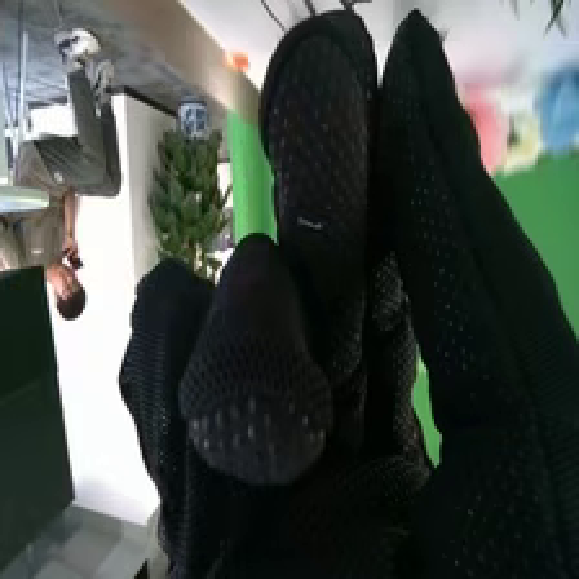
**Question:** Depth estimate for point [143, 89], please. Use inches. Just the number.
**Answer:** 101.9

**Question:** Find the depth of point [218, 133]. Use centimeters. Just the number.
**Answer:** 299.0

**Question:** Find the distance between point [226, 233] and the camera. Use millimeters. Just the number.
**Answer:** 3146

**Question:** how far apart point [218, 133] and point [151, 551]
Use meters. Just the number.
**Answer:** 2.566

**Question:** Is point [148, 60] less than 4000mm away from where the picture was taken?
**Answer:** Yep.

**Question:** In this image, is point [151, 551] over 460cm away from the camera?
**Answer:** Nope.

